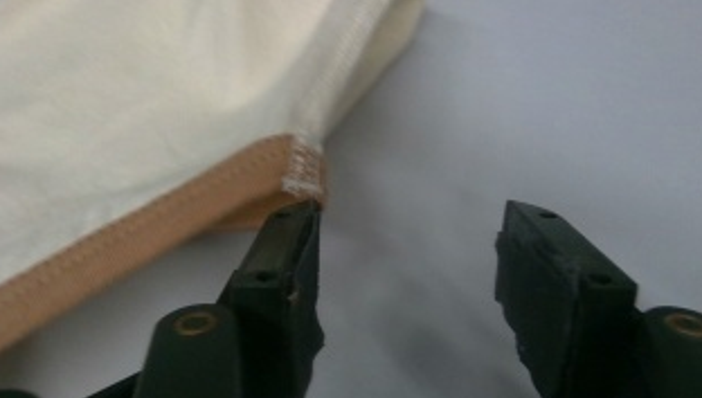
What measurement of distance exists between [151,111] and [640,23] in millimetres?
166

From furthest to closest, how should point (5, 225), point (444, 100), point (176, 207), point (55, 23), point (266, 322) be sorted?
point (55, 23)
point (444, 100)
point (5, 225)
point (176, 207)
point (266, 322)

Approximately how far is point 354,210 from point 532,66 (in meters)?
0.077

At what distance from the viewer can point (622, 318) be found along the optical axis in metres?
0.068

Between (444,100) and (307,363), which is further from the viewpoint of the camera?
(444,100)

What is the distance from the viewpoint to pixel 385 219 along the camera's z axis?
0.141 metres

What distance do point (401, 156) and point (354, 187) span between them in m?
0.018

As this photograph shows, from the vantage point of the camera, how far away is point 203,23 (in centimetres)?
16.8

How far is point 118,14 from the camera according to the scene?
18.1 cm

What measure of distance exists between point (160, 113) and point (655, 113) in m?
0.155

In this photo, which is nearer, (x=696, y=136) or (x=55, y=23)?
(x=696, y=136)

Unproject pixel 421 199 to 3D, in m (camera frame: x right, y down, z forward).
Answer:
(0.021, 0.000, 0.143)

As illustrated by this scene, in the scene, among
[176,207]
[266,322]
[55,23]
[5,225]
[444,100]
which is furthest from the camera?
[55,23]

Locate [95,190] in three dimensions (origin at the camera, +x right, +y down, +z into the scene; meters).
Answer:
(-0.072, -0.002, 0.139)

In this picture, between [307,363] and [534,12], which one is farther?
[534,12]

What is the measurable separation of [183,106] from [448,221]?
92mm

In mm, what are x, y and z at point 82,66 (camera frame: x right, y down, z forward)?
(-93, -46, 173)

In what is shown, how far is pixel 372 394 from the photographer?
121 millimetres

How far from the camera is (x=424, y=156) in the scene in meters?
0.149

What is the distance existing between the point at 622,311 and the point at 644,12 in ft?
0.463

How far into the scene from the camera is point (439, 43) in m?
0.168

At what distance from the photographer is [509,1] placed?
0.570 ft

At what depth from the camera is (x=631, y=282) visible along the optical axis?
0.069 m
